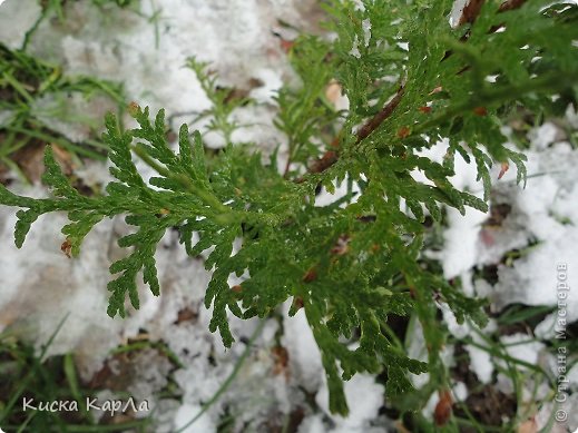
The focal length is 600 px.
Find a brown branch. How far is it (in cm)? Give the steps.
Position in the image: (360, 134)
Edges: (299, 183), (404, 88)
Size in pixels = sqrt((404 - 299)**2 + (183 - 88)**2) = 142 px
Actual size ~ 5.5 cm
Depth = focal length * actual size / size in pixels = 600 * 5.5 / 142 = 23.2 cm
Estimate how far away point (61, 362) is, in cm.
32.9
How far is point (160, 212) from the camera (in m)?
0.208
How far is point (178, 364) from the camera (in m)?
0.338
